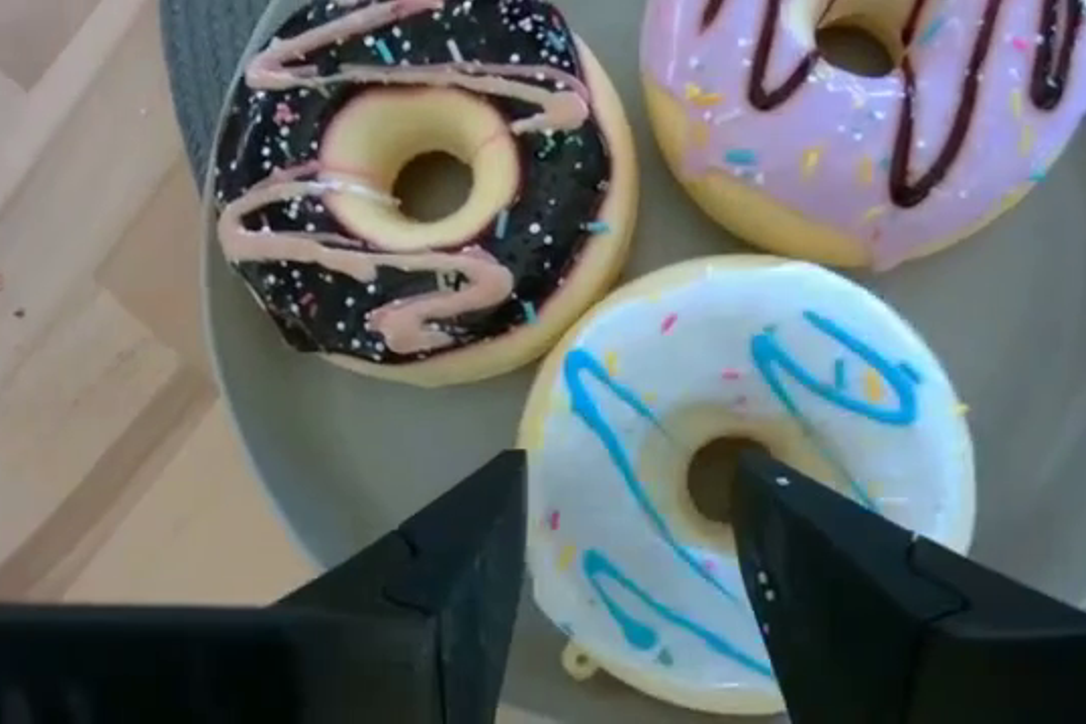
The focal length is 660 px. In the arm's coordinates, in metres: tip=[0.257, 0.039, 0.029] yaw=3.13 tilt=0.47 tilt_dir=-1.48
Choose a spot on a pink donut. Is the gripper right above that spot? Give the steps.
Pink donut: pixel (848, 166)
Going straight down, the gripper lands at: (610, 482)
Gap right in the image ≈ 0.043 m
Gap up in the image ≈ 0.056 m
Image right, in the arm's axes = (cos(yaw), sin(yaw)) = (cos(3.13), sin(3.13)) = (-1.000, 0.012)
Image up, in the arm's axes = (-sin(yaw), cos(yaw)) = (-0.012, -1.000)
Move = gap right × image right + gap up × image up = 0.043 × (-1.000, 0.012) + 0.056 × (-0.012, -1.000) = (-0.044, -0.055) m
Goal = tip + move = (0.257, 0.039) + (-0.044, -0.055) = (0.213, -0.016) m
Distance to move = √((-0.044)² + (-0.055)²) = 0.070 m
Lined up (within 0.02 m)? 0.070 ≥ 0.02, so no
